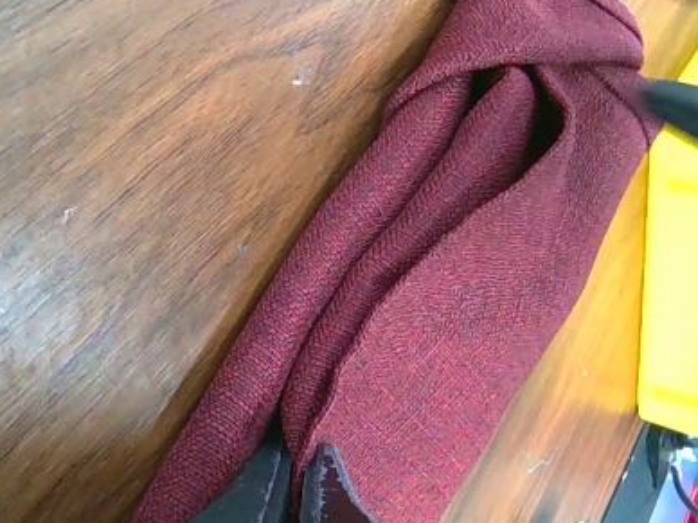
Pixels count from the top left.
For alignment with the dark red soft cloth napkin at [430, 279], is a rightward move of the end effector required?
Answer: Yes
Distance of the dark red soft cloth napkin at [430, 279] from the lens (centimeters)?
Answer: 15.5
